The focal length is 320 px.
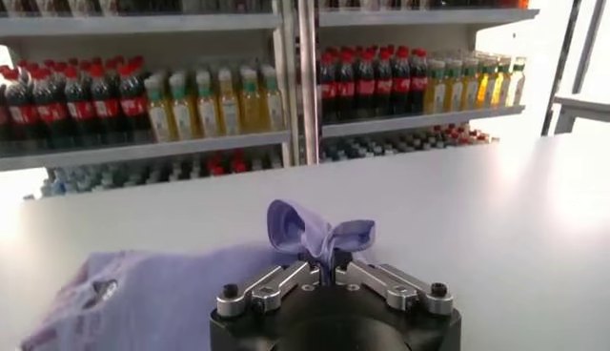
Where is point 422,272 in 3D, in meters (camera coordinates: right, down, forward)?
(0.113, 0.088, 0.301)

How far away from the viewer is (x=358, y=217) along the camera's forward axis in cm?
39.7

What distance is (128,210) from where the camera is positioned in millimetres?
434

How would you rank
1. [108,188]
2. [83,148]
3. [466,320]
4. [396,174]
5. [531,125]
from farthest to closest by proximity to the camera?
[531,125] → [108,188] → [83,148] → [396,174] → [466,320]

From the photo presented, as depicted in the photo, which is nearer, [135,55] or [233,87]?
[233,87]

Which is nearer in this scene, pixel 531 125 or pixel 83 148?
pixel 83 148

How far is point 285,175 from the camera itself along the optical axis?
1.720ft

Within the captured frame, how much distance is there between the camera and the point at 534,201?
1.366 feet

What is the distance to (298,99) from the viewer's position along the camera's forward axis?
96.0 cm

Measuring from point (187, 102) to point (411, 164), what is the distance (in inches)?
28.73

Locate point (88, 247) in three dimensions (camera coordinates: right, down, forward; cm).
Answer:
(-24.9, 7.7, 35.8)

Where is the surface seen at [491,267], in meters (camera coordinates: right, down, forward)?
(0.181, 0.084, 0.303)

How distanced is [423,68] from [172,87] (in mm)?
851

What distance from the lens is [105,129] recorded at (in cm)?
94.8

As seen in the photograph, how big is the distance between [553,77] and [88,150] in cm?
161.7

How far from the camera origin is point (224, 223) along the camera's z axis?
1.296 feet

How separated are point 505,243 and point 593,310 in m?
0.09

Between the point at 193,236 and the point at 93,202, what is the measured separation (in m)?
0.20

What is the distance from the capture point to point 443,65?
1139mm

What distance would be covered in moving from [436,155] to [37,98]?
3.427 feet

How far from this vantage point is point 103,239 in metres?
0.37

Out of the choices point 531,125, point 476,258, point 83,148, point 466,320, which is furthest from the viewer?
point 531,125

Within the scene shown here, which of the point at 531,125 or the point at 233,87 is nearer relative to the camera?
the point at 233,87
